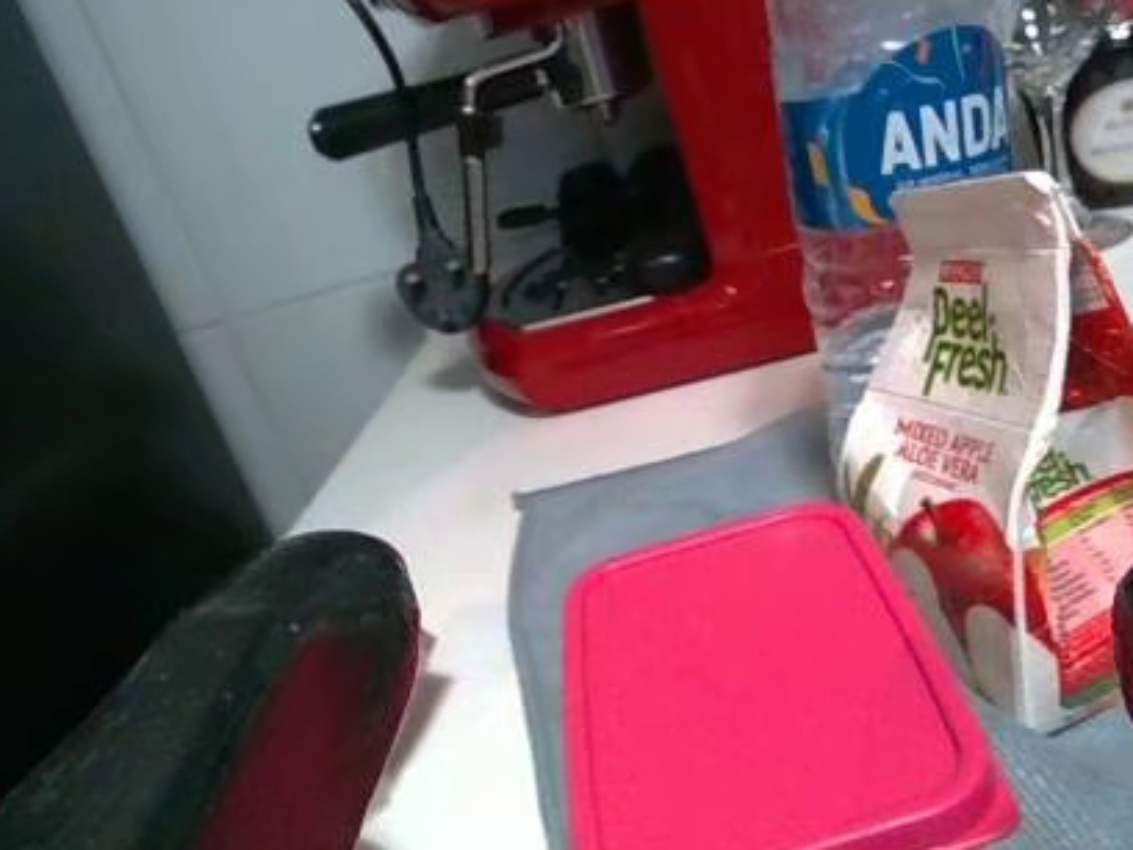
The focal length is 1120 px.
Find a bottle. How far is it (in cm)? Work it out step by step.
Position in the image: (887, 59)
Opposite edges: (785, 131), (1007, 100)
Size in pixels = sqrt((1007 - 785)**2 + (131 - 100)**2) = 224 px
True size ~ 5.7 cm
Depth = focal length * true size / size in pixels = 1120 * 5.7 / 224 = 28.5 cm
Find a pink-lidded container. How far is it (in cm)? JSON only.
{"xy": [790, 793], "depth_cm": 16.8}
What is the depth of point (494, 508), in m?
0.459
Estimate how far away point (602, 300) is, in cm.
55.4
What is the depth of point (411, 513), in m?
0.477
